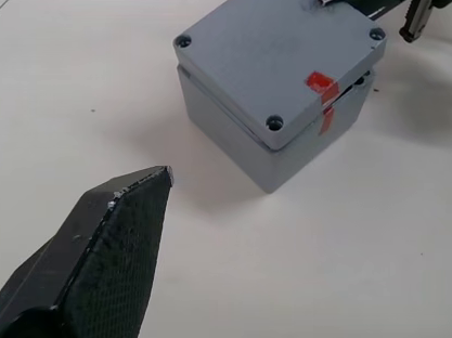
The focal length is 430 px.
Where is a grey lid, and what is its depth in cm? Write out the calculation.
Position in the image: (255, 50)
Endpoints: (220, 102), (323, 6)
Size in the image = √((323 - 220)² + (102 - 6)²) = 141 px
Real size ≈ 6.8 cm
Distance = focal length · real size / size in the image = 430 · 6.8 / 141 = 20.7 cm
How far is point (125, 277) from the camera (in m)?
0.073
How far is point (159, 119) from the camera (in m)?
0.247
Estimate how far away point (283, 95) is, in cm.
18.2
